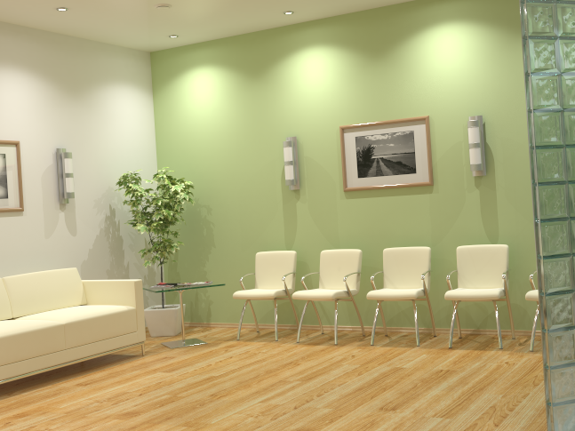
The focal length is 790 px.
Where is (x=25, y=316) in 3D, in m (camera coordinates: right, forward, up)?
(-2.39, 7.24, -0.92)

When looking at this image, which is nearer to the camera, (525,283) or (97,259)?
(525,283)

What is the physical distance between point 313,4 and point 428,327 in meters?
3.43

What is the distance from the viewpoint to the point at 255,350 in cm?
760

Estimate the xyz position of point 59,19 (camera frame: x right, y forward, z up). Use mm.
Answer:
(-2254, 7797, 1938)

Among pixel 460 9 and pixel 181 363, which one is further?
pixel 460 9

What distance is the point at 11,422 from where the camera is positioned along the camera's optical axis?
5.47 metres

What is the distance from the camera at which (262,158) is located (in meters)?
8.86

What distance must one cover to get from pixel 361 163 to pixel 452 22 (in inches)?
66.4

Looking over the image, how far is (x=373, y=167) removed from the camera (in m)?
8.18

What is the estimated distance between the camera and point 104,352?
7274 mm

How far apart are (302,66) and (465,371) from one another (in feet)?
12.9

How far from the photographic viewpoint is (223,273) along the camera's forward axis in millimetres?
9204

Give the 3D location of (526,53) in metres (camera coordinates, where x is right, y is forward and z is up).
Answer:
(1.31, 4.28, 0.88)

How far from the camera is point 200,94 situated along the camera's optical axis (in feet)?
30.4

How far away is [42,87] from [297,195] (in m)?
2.91

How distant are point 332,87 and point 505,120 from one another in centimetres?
189

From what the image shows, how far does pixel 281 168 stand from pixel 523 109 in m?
2.71

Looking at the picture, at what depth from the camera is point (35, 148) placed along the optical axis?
8021 mm

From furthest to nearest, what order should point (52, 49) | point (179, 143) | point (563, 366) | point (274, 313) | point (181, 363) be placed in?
1. point (179, 143)
2. point (274, 313)
3. point (52, 49)
4. point (181, 363)
5. point (563, 366)

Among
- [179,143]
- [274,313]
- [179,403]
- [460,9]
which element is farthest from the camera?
[179,143]

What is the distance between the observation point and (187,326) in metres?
9.49

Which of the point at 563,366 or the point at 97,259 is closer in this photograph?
the point at 563,366
